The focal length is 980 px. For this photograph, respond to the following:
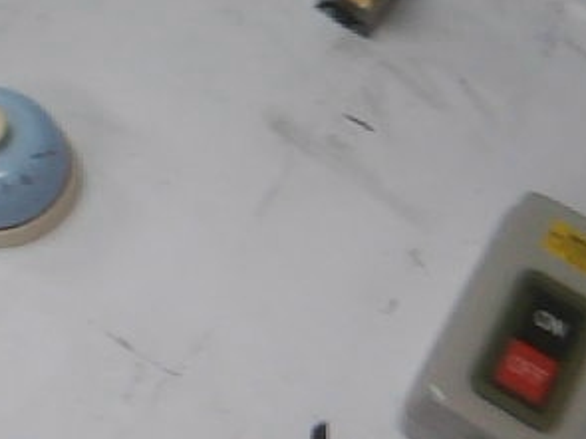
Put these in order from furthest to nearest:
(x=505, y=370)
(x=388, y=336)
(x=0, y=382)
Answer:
(x=388, y=336), (x=0, y=382), (x=505, y=370)

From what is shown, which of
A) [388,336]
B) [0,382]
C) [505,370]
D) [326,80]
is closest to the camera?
[505,370]

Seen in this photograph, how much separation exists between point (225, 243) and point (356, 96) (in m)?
0.093

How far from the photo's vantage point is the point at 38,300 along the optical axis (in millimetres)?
382

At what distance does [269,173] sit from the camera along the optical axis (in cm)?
41.8

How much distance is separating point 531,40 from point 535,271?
0.499 feet

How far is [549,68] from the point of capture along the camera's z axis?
0.455 m

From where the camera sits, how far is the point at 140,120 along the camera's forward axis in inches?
16.64

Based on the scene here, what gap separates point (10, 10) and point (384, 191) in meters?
0.183

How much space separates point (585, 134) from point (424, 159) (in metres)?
0.076

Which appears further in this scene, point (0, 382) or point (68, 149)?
point (68, 149)

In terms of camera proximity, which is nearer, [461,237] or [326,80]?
[461,237]

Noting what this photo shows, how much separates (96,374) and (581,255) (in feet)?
0.612

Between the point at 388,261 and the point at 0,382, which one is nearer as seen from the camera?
the point at 0,382

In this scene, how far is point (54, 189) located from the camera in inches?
15.22

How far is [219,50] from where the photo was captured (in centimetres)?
44.2

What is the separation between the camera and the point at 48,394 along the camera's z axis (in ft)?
1.202

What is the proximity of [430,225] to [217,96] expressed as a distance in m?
0.109

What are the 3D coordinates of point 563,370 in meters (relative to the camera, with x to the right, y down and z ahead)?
(0.093, 0.052, 0.335)

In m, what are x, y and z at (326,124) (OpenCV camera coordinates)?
(0.015, -0.042, 0.431)

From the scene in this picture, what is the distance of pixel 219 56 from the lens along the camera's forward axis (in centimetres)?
44.1

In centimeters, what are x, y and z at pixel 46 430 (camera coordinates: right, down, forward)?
(-9.2, 7.8, 36.0)

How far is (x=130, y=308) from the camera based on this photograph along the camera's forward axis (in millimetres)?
385
